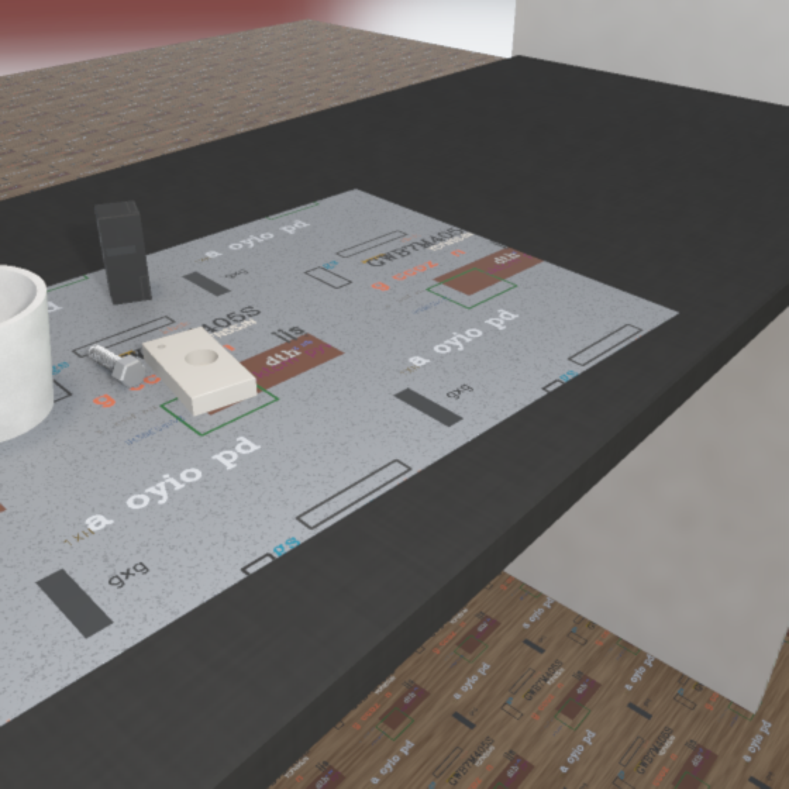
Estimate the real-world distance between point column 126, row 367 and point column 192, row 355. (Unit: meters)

0.04

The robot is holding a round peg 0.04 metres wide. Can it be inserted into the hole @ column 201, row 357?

No.

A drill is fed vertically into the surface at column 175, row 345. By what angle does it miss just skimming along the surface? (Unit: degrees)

90

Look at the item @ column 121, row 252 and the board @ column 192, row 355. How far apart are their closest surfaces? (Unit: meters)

0.07

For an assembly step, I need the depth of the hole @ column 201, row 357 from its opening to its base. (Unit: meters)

0.01

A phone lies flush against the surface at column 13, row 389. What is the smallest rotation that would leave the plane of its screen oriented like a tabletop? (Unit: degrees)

83

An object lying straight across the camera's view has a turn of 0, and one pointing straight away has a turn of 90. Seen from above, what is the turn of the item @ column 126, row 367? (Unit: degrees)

40

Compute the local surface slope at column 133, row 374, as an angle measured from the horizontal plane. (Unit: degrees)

89

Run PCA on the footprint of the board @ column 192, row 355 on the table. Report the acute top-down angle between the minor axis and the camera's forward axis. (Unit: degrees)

55

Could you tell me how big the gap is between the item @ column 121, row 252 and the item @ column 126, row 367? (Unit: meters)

0.07

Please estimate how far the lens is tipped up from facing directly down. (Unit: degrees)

57

